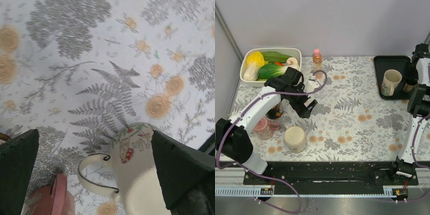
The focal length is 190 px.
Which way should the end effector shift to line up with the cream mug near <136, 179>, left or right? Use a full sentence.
From the hand's current position, the cream mug near <136, 179> is to the right.
